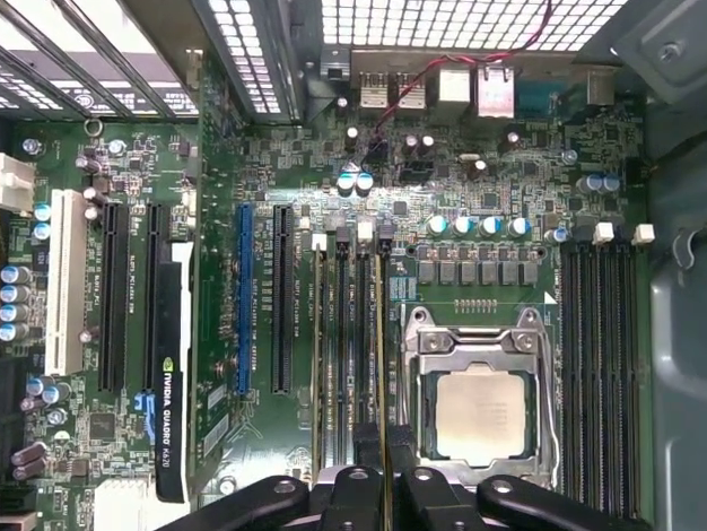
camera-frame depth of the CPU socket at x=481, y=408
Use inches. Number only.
8.4
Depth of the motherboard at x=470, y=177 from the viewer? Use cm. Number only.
22.5
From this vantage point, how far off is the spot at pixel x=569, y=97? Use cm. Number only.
22.4
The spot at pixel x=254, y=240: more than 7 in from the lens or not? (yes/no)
Yes
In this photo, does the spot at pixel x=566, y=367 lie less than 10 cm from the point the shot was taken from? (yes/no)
No
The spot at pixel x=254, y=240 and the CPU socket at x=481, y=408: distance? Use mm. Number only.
138
